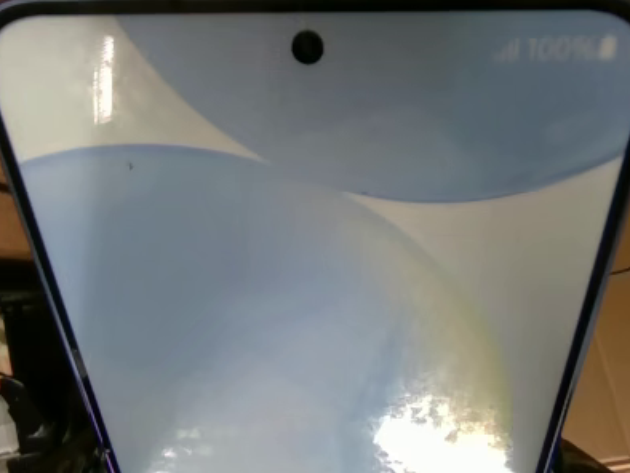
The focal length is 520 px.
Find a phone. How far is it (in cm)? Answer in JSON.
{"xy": [322, 170], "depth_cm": 6.6}
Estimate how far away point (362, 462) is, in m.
0.089
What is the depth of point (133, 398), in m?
0.084
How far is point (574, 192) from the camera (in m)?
0.066
